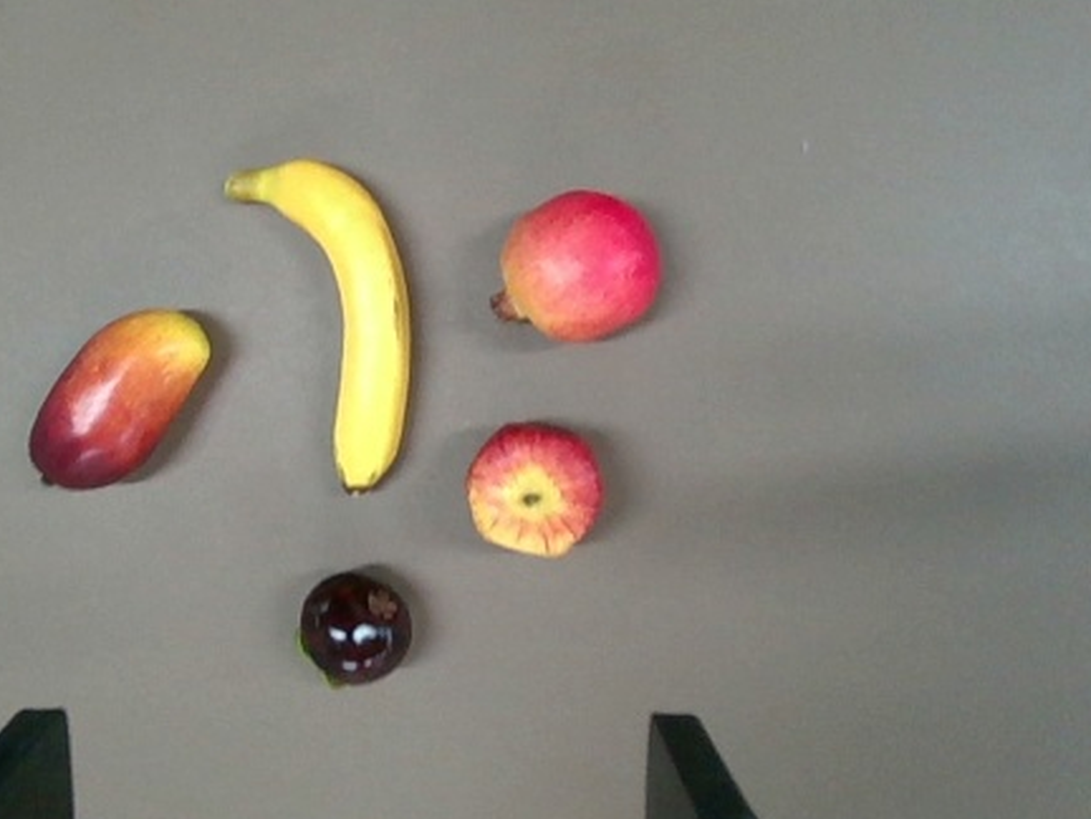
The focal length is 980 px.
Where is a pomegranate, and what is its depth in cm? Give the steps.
Position in the image: (582, 264)
Edges: (501, 266), (662, 266)
Span in pixels = 662 - 501 = 161 px
Real span ≈ 8.0 cm
Distance = focal length * real span / span in pixels = 980 * 8.0 / 161 = 48.7 cm
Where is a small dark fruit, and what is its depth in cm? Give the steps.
Position in the image: (357, 630)
Edges: (318, 583), (391, 670)
Span in pixels = sqrt((391 - 318)^2 + (670 - 583)^2) = 114 px
Real span ≈ 6.0 cm
Distance = focal length * real span / span in pixels = 980 * 6.0 / 114 = 51.6 cm
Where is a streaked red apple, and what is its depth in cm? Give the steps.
Position in the image: (534, 489)
Edges: (470, 472), (603, 506)
Span in pixels = sqrt((603 - 470)^2 + (506 - 472)^2) = 137 px
Real span ≈ 6.7 cm
Distance = focal length * real span / span in pixels = 980 * 6.7 / 137 = 47.9 cm
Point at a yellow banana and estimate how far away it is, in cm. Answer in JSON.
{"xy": [362, 322], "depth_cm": 51.9}
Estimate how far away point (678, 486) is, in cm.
53.4
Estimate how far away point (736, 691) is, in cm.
53.4
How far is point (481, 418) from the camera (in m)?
0.548
